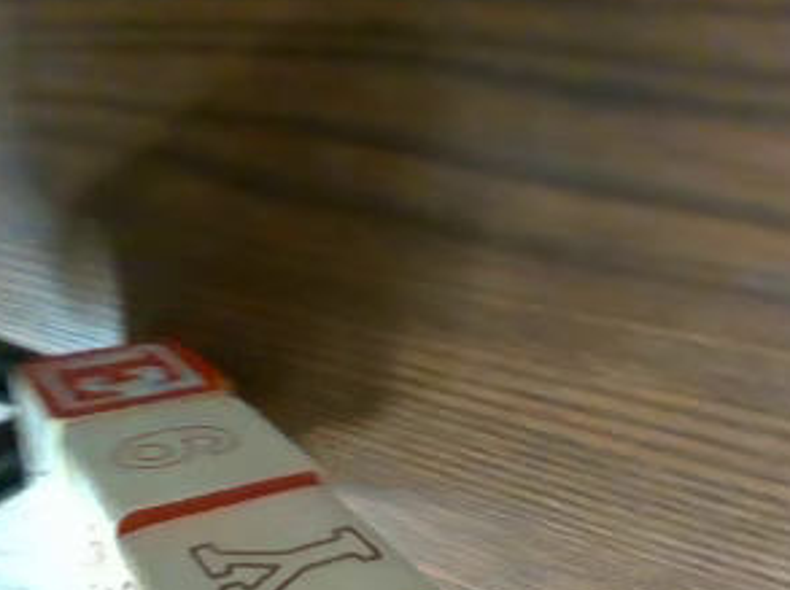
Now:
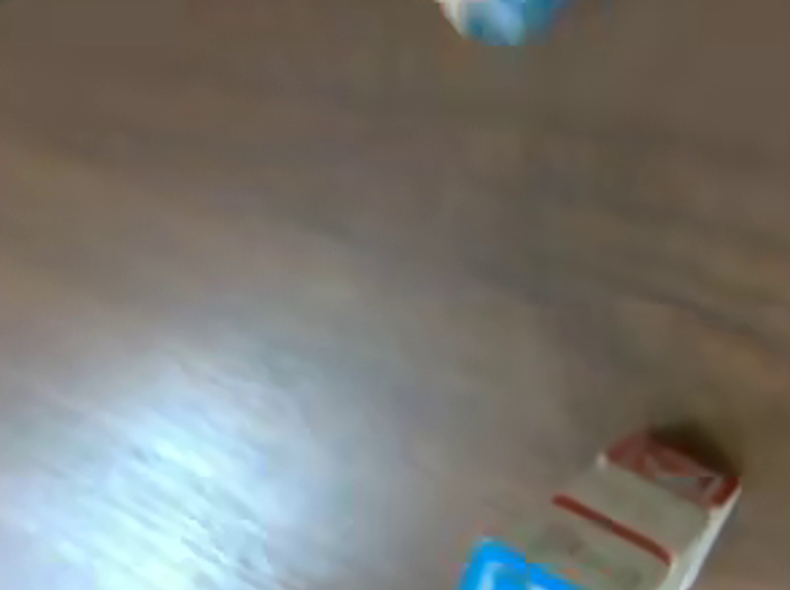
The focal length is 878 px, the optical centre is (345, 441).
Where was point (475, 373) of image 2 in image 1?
[54, 318]
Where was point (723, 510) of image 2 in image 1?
[331, 463]
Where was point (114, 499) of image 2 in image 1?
out of view
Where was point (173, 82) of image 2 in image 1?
out of view
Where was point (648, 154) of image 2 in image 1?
out of view
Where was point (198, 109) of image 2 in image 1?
out of view
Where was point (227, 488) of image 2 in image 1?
out of view
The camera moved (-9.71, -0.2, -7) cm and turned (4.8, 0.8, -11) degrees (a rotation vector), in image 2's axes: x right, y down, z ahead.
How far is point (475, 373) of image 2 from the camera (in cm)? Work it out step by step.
Match in image 1: (54, 318)
Lens distortion: small
With the camera's turn undone = (54, 318) rotated by (-4.8, -0.8, 11) degrees = (65, 338)
Disparity in x = 65 − 475 = -410 px
Pixels from centre = 65 − 345 = -280 px
Depth = (focal length × move right − pixels from centre × move ahead) / disparity = (878 × (-9.71) − (-280) × (-7)) / (-410) = (-8525.38 − 1960) / (-410) = -10485.38 / (-410) = 25.6 cm
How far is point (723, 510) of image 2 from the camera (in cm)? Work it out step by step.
Match in image 1: (331, 463)
Lens distortion: small
With the camera's turn undone = (331, 463) rotated by (-4.8, -0.8, 11) degrees = (308, 532)
Disparity in x = 308 − 723 = -415 px
Pixels from centre = 308 − 345 = -37 px
Depth = (focal length × move right − pixels from centre × move ahead) / disparity = (878 × (-9.71) − (-37) × (-7)) / (-415) = (-8525.38 − 259) / (-415) = -8784.38 / (-415) = 21.2 cm
